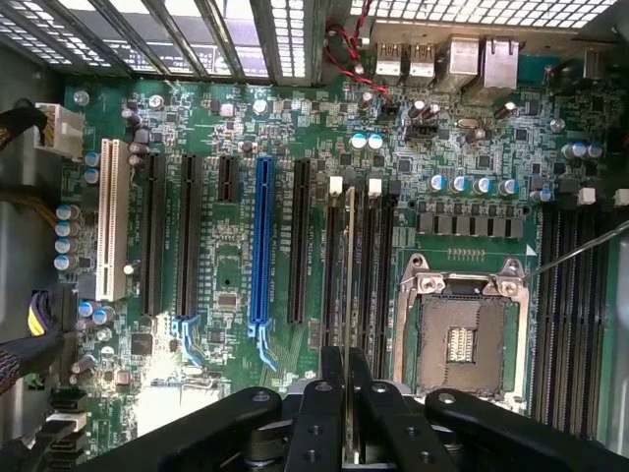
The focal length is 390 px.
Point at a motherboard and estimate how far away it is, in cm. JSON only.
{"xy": [254, 226], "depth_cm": 21.4}
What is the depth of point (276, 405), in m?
0.098
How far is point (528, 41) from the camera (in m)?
0.193
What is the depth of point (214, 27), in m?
0.159
